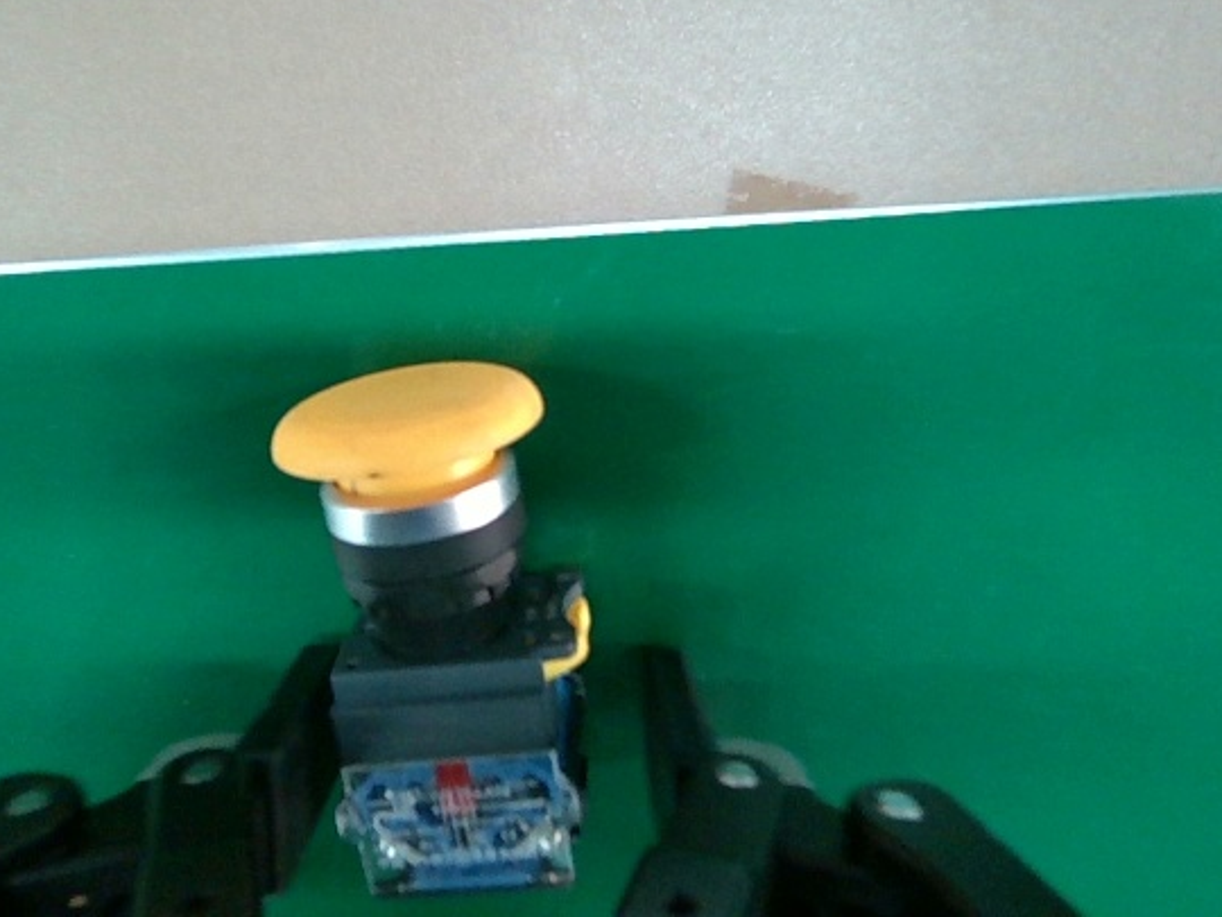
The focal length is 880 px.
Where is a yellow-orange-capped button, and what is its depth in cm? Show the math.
Pixel: (403, 435)
Endpoints: (272, 455), (538, 417)
Size in pixels = √((538 - 272)² + (455 - 417)²) = 269 px
Physical size ≈ 3.9 cm
Distance from the camera = focal length × physical size / size in pixels = 880 × 3.9 / 269 = 12.8 cm
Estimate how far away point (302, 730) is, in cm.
13.2
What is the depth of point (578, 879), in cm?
15.7
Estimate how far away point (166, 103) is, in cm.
21.4
